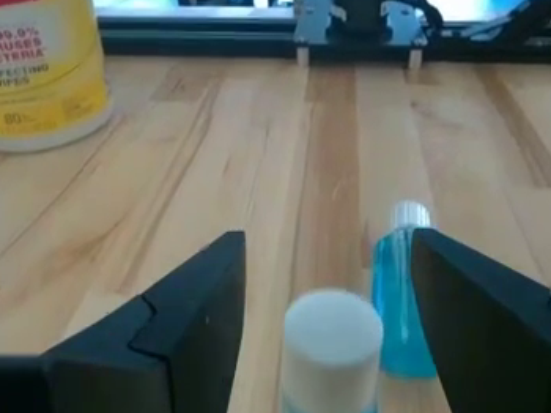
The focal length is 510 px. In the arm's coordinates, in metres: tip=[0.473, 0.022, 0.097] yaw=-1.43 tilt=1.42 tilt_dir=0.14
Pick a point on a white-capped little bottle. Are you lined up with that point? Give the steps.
White-capped little bottle: pixel (331, 355)
Spot straight below the gripper: (333, 306)
Offset right in the image ≈ -0.001 m
Offset up in the image ≈ -0.013 m
Image right, in the arm's axes = (cos(yaw), sin(yaw)) = (cos(-1.43), sin(-1.43)) = (0.140, -0.990)
Image up, in the arm's axes = (-sin(yaw), cos(yaw)) = (0.990, 0.140)
Move = offset right · image right + offset up · image up = -0.001 · (0.140, -0.990) + (-0.013) · (0.990, 0.140) = (-0.013, -0.001) m
New position = tip + move = (0.473, 0.022) + (-0.013, -0.001) = (0.460, 0.021) m
Distance to move = √((-0.013)² + (-0.001)²) = 0.013 m
Lined up (within 0.02 m)? 0.013 < 0.02, so yes
